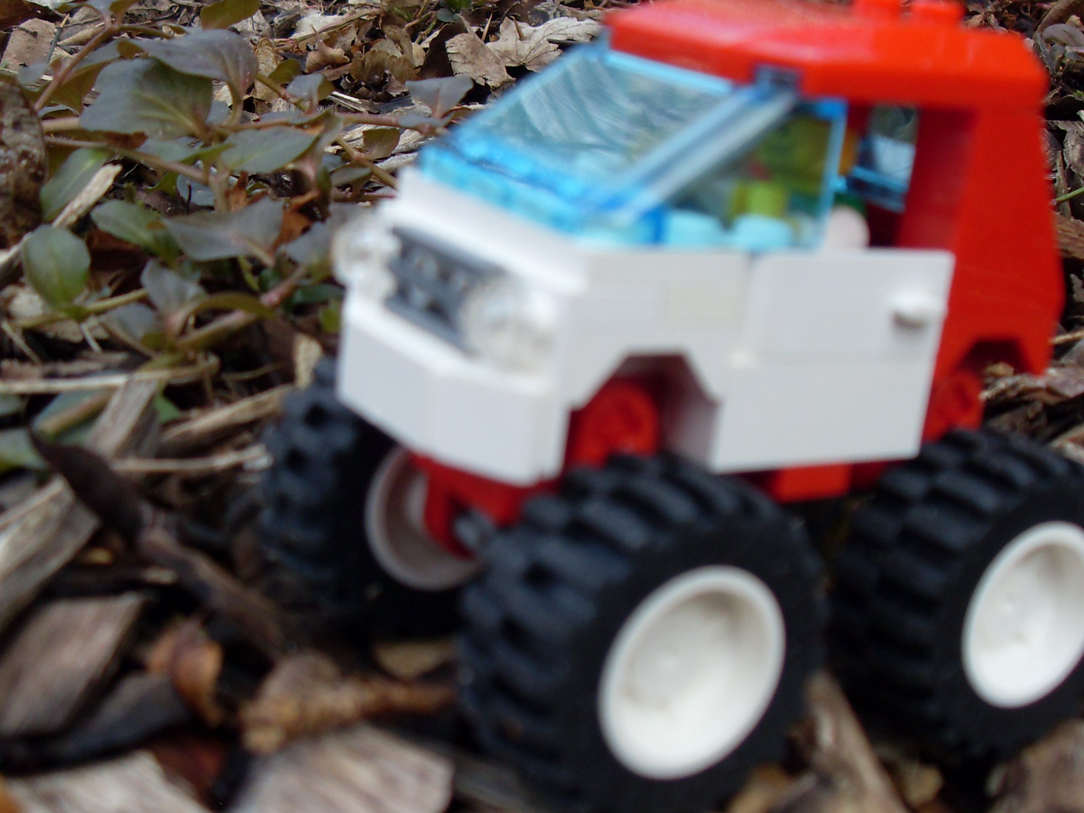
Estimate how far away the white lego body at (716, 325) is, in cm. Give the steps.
Edge pixels: (343, 314), (928, 400)
Actual size ≈ 5.4 cm
Size in the image = √((928 - 343)² + (400 - 314)²) = 591 px
Focal length ≈ 1700 px
Distance = focal length × actual size / size in the image = 1700 × 5.4 / 591 = 15.5 cm
